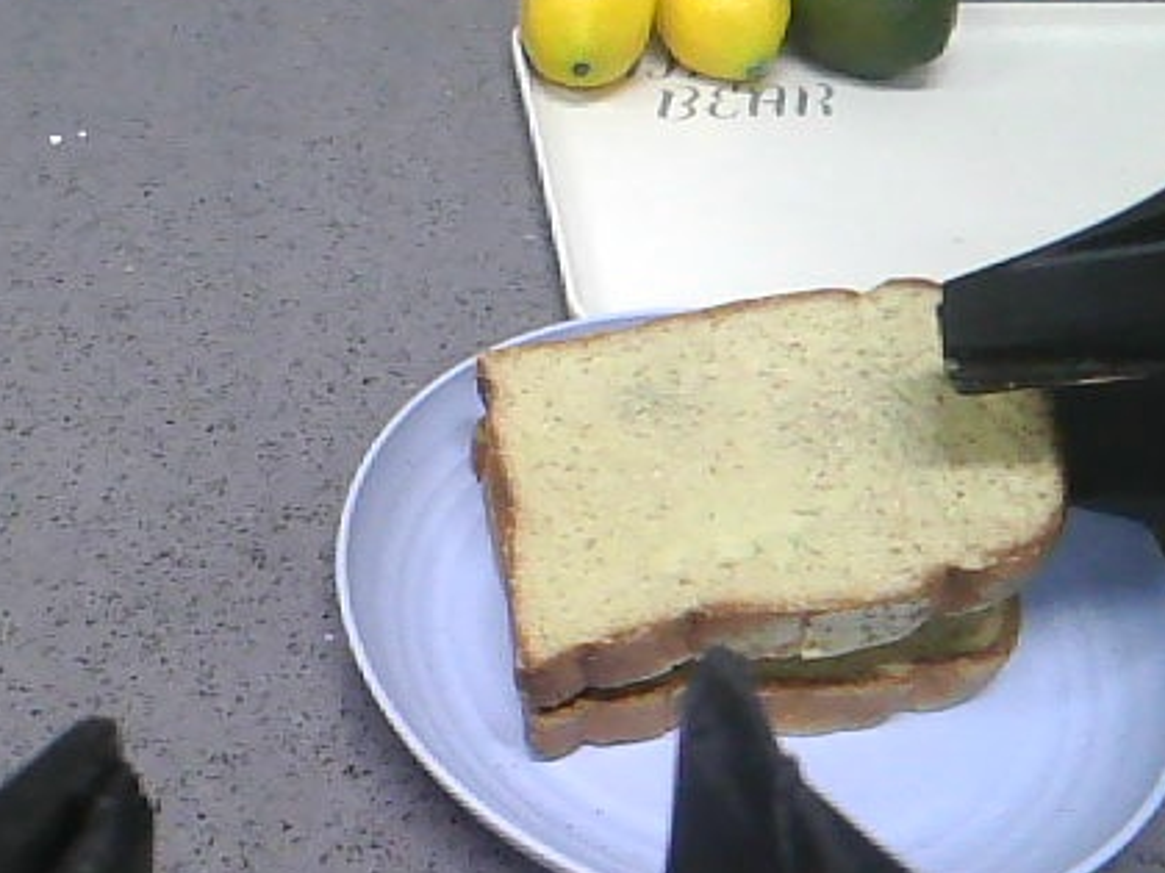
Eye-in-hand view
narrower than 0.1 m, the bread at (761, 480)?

Nope

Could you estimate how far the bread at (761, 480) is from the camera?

0.347 m

